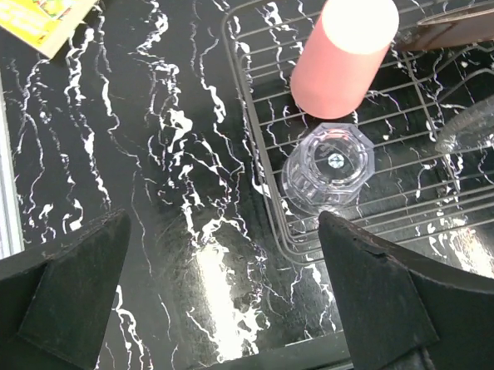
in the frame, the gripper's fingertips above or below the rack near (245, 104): Below
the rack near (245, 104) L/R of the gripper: Right
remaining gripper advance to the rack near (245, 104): 10.0 in
